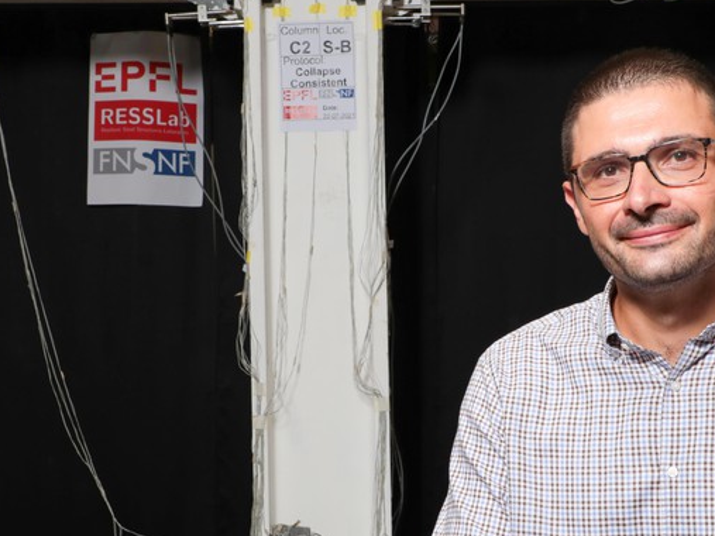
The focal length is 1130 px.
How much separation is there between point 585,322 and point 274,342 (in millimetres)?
1433

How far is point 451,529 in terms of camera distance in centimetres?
136

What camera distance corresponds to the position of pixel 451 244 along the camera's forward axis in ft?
10.5

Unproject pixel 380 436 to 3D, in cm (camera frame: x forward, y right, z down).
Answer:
(276, 6, 41)

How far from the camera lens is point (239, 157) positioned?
3209 mm

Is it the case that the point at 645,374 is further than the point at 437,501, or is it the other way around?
the point at 437,501

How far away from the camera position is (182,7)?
10.6 feet

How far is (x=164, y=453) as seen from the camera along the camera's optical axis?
3.24 metres

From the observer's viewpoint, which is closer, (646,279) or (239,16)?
(646,279)

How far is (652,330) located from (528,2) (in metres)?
2.01

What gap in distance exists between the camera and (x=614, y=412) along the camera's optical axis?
1.34 metres

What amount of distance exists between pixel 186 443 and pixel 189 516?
0.68 ft

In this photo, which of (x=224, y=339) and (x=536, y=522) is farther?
(x=224, y=339)

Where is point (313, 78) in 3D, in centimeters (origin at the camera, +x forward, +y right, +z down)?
(276, -11, -47)

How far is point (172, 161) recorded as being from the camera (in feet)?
10.6

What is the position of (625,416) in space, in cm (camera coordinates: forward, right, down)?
(133, 32, 18)

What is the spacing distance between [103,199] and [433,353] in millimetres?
1043

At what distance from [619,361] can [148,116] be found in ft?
7.00

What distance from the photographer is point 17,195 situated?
10.7 ft

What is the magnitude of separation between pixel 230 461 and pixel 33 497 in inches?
22.7

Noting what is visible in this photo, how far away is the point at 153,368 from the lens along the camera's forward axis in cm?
324
